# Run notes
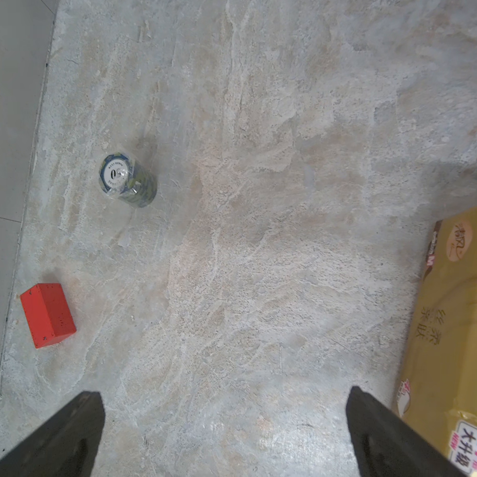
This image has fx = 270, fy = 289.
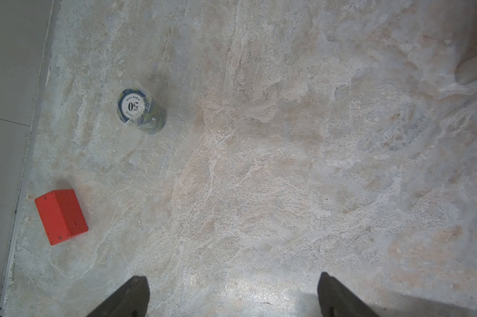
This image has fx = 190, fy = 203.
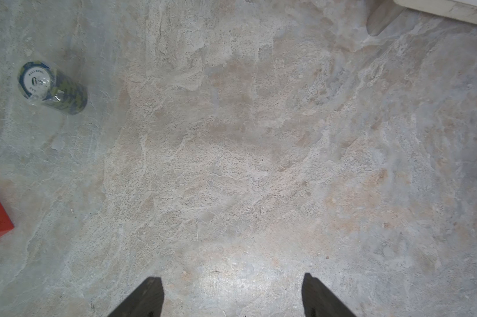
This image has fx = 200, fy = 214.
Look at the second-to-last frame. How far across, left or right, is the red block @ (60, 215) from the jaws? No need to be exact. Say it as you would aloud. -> left: twenty-one centimetres
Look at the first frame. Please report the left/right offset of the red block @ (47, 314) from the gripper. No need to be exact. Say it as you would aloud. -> left: eighteen centimetres
